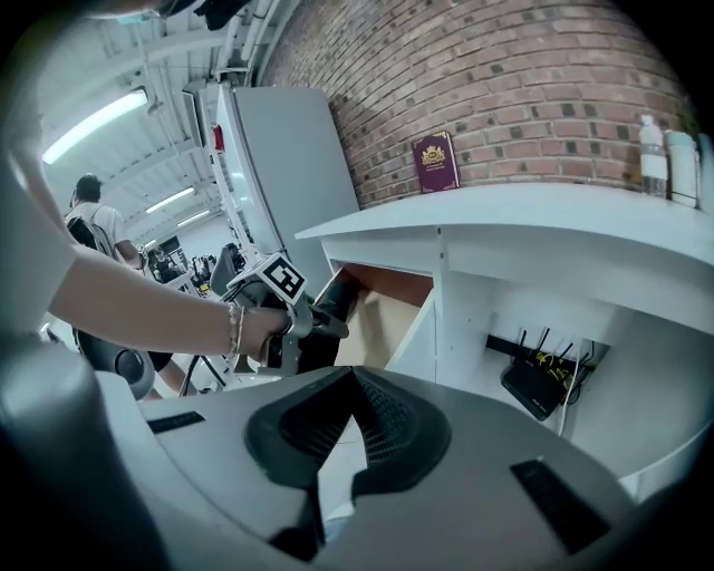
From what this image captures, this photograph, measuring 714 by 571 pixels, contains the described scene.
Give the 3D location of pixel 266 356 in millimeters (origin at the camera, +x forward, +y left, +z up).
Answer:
(191, 114, -91)

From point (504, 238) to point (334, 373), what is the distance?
19.4 cm

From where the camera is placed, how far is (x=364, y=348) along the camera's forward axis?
1.263ft

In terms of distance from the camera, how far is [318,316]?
0.843 ft

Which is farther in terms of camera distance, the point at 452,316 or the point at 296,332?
the point at 452,316

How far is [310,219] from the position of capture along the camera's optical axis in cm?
77.1

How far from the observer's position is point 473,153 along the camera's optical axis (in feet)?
1.433

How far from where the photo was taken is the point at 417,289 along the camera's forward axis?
30.0cm

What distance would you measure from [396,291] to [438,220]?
266mm

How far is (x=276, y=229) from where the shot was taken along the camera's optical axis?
687 mm

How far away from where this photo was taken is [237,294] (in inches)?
7.86

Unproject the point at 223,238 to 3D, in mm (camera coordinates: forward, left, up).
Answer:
(5042, 4739, 1666)

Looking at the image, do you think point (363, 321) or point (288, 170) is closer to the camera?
point (363, 321)

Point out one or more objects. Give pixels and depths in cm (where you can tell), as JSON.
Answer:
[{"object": "red book", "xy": [434, 162], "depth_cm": 52.4}, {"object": "bottle", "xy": [652, 157]}, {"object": "umbrella", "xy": [335, 296], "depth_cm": 39.3}, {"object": "router", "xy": [537, 384]}, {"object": "drawer", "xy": [385, 312], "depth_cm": 41.1}, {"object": "brick wall", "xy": [501, 78]}]

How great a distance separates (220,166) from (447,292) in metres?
1.435

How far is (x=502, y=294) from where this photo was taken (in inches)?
20.40

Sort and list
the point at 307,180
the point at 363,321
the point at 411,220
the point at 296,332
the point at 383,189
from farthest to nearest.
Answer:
1. the point at 383,189
2. the point at 307,180
3. the point at 363,321
4. the point at 296,332
5. the point at 411,220

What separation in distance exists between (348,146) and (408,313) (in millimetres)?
999
